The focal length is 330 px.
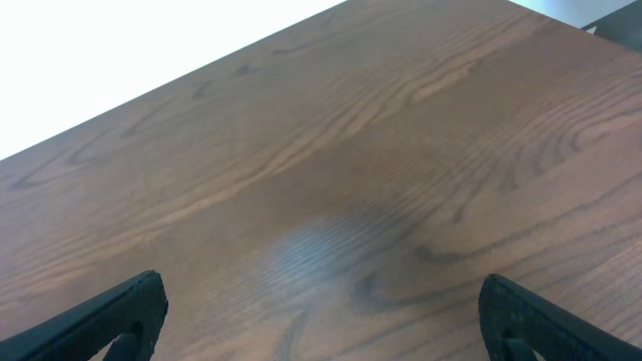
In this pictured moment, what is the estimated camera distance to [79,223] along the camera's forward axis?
18.09 inches

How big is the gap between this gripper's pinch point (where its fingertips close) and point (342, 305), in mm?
237

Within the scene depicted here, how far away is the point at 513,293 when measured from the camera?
0.262 feet

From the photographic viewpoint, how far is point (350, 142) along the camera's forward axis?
0.441 m

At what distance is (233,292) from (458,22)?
0.554m

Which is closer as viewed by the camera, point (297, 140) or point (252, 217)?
point (252, 217)

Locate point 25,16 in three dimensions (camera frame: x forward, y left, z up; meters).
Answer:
(0.509, 0.461, 0.256)

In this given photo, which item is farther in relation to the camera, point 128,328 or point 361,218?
point 361,218

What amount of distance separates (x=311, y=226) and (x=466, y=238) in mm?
165

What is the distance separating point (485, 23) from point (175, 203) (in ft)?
1.850

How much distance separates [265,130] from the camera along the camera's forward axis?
0.493m

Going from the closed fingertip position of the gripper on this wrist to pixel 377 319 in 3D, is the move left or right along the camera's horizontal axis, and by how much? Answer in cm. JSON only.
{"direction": "right", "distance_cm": 5.5}

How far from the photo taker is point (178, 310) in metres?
0.348

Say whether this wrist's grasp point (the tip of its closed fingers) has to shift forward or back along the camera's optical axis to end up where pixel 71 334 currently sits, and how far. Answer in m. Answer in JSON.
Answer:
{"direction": "back", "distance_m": 0.033}

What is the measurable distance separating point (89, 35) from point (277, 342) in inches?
23.19

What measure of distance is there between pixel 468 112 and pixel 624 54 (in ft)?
0.725

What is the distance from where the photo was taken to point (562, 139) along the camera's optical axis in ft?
1.218

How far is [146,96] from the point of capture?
63.0 cm

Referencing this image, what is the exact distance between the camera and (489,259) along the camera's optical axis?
309mm

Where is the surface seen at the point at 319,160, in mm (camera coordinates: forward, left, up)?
(433, -2, 24)

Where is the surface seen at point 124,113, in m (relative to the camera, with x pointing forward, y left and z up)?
(0.610, 0.365, 0.124)

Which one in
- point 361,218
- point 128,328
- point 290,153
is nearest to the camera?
point 128,328

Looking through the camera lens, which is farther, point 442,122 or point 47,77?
point 47,77

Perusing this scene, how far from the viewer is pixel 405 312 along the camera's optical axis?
0.298 meters

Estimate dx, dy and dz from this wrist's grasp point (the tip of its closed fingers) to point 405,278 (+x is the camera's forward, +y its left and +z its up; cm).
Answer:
(22.1, -8.6, -6.2)

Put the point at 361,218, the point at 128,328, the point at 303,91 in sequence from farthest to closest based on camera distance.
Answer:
the point at 303,91, the point at 361,218, the point at 128,328

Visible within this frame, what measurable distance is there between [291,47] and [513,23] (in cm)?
38.1
